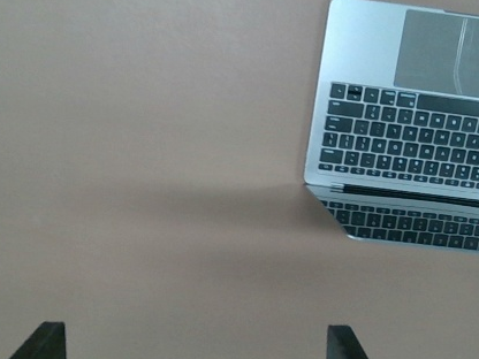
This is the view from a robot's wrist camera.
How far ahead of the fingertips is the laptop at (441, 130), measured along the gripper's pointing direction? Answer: 35.3 centimetres
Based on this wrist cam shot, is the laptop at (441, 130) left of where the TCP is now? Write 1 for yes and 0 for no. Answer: 0
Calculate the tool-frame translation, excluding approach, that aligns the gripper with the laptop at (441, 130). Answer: right: 25.7 centimetres; up: 7.1 centimetres
